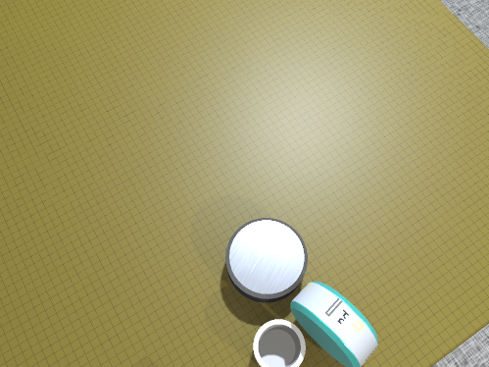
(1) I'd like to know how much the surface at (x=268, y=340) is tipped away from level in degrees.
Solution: Roughly 1°.
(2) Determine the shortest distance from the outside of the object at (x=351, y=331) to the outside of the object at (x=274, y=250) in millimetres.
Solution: Roughly 8 mm.
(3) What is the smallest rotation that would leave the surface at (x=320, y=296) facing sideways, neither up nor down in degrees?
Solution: Roughly 53°.
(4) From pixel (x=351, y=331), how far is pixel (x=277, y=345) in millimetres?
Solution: Roughly 97 mm.
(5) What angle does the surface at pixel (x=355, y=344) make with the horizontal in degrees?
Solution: Roughly 33°.
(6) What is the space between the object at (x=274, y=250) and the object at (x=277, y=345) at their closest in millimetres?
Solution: Roughly 21 mm.
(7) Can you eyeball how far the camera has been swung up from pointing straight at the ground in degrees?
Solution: Roughly 23°.
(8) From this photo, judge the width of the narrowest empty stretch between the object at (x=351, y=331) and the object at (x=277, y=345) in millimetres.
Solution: Roughly 8 mm.
